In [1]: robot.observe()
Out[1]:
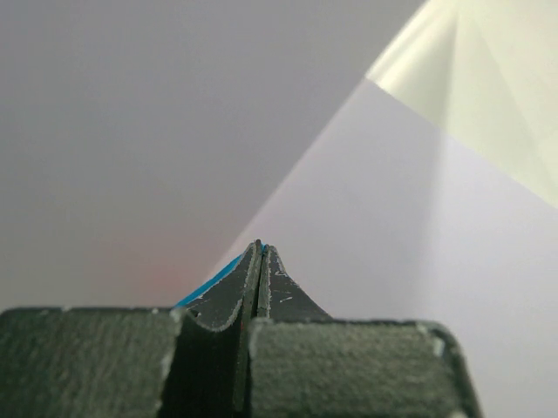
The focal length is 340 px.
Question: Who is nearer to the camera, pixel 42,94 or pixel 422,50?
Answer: pixel 42,94

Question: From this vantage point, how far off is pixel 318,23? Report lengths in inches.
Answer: 27.3

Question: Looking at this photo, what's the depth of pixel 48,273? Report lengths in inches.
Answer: 25.3

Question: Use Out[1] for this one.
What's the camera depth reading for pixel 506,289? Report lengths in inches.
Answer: 27.3

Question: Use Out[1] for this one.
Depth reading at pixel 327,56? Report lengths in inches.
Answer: 30.3

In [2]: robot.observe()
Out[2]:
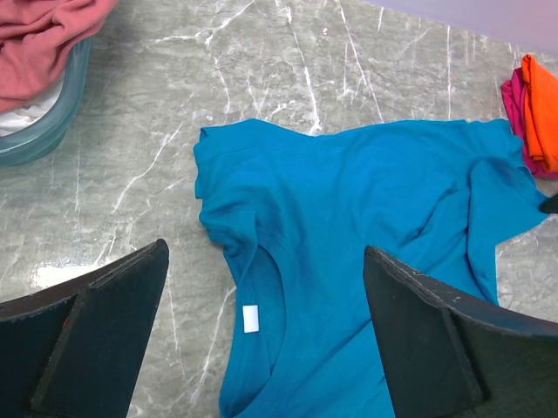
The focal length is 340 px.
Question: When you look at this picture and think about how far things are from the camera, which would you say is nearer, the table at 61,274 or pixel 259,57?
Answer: table at 61,274

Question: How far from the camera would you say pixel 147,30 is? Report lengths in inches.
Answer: 16.8

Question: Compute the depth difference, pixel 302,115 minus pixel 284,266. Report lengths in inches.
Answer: 3.8

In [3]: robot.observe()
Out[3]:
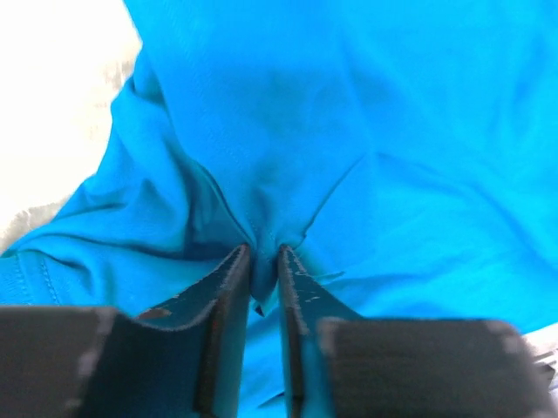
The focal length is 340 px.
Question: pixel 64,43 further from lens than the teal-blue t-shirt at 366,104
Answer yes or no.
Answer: No

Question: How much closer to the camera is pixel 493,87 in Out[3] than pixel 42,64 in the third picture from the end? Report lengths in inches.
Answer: 8.2

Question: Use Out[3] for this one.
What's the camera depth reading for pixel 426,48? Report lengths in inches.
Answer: 7.8

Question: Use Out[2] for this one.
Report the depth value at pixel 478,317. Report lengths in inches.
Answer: 2.8

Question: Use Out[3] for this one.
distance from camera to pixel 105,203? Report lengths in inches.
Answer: 5.9

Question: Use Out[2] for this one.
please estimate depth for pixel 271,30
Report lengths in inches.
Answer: 19.4

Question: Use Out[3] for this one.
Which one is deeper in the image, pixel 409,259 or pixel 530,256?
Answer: pixel 530,256

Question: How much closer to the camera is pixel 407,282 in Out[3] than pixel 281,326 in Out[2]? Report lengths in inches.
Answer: 3.8

